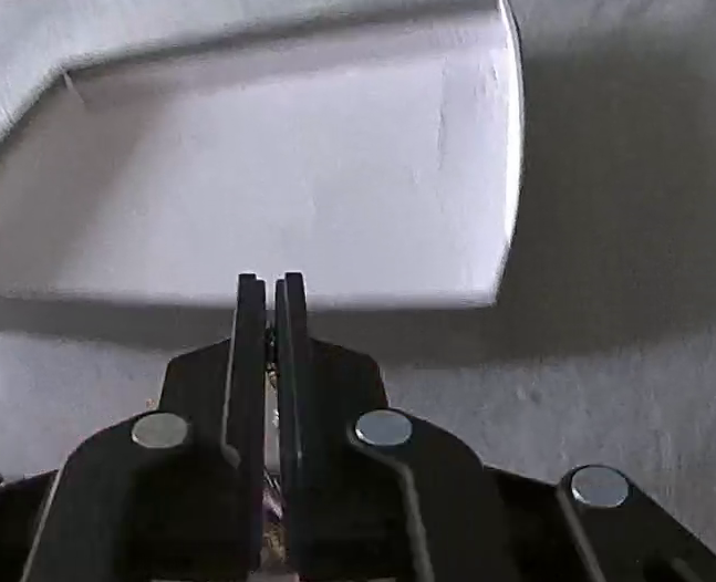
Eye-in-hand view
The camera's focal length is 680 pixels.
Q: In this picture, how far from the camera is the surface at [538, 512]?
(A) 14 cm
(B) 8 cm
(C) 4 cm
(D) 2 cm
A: (B) 8 cm
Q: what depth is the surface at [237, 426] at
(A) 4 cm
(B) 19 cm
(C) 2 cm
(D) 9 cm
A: (D) 9 cm
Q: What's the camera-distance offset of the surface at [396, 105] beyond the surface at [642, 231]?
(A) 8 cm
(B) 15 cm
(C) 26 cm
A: (A) 8 cm
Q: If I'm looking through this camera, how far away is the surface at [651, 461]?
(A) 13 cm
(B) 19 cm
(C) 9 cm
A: (B) 19 cm
